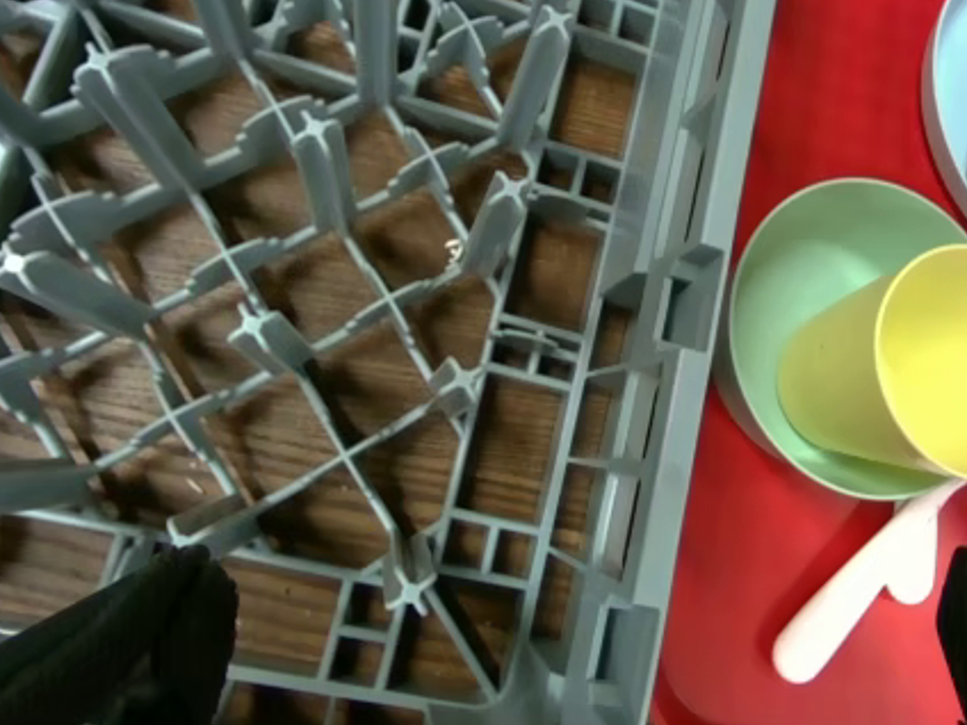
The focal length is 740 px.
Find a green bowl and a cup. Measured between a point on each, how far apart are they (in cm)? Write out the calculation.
Green bowl: pixel (847, 231), depth ≈ 30.3 cm
Cup: pixel (929, 368), depth ≈ 27.7 cm
Difference in the image plane ≈ 5.9 cm
Depth difference = 30.3 - 27.7 = 2.6 cm
Distance = sqrt(difference in the image plane^2 + depth difference^2) = sqrt(5.9^2 + 2.6^2) = 6.4 cm
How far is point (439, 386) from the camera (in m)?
0.25
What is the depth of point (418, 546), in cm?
25.0
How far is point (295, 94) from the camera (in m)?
0.27
